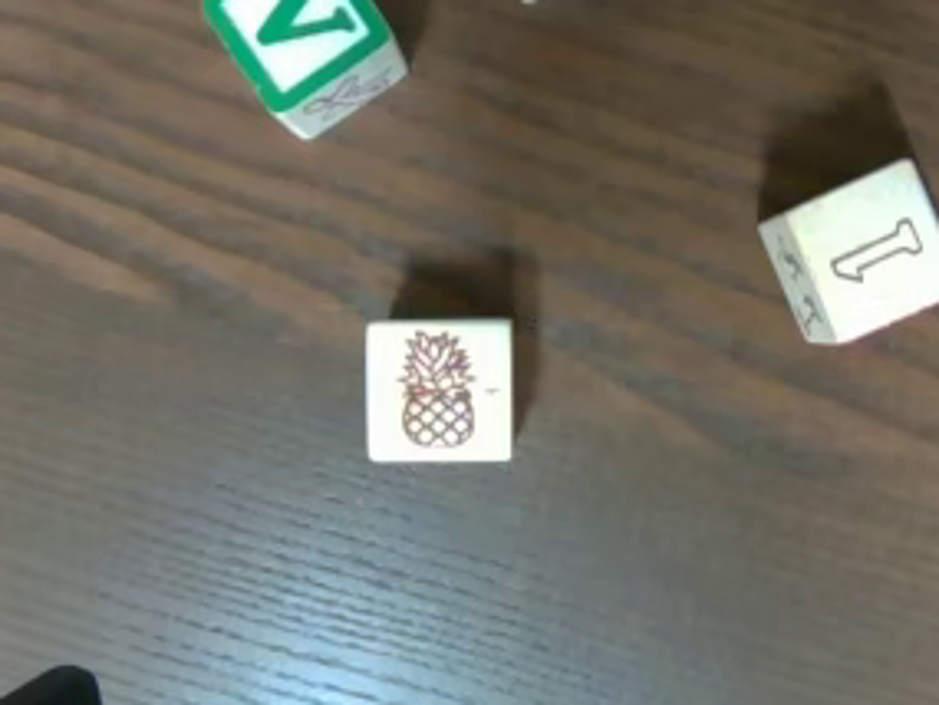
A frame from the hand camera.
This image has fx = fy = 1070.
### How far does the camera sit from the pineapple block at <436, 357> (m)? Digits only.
0.224

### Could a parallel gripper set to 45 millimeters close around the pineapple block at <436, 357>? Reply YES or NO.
YES

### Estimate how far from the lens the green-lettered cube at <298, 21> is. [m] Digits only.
0.222

